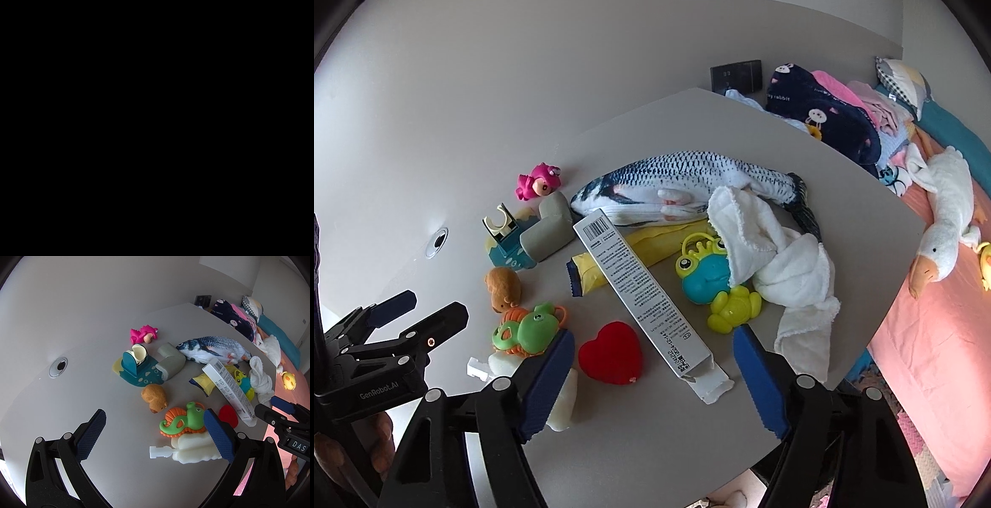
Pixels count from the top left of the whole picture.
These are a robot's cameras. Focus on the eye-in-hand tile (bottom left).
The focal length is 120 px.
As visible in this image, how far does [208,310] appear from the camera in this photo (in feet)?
2.007

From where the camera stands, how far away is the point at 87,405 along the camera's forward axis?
0.616 feet

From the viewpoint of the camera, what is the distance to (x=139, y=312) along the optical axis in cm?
34.4

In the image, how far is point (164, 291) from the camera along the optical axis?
0.341 metres

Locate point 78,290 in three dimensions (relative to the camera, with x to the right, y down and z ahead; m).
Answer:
(-0.176, -0.203, 0.171)

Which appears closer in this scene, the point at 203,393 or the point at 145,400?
the point at 145,400

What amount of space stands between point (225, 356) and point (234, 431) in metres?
0.195

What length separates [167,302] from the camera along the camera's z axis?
391 millimetres

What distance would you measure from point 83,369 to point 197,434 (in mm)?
249

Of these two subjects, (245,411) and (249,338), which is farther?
(249,338)

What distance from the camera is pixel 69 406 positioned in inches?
7.12

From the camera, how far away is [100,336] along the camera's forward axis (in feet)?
0.949

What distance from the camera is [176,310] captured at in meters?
0.401

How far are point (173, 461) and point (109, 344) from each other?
28.5 centimetres

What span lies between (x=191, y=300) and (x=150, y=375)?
48.1 centimetres

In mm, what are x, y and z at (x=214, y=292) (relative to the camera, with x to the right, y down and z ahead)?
(365, -547, 529)

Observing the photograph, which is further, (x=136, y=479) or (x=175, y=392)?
(x=175, y=392)

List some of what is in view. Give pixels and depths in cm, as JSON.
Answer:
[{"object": "wrapper", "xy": [203, 382], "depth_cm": 20.6}, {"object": "green seahorse toy", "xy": [185, 418], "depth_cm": 16.4}, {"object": "box", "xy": [228, 388], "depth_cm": 17.9}]
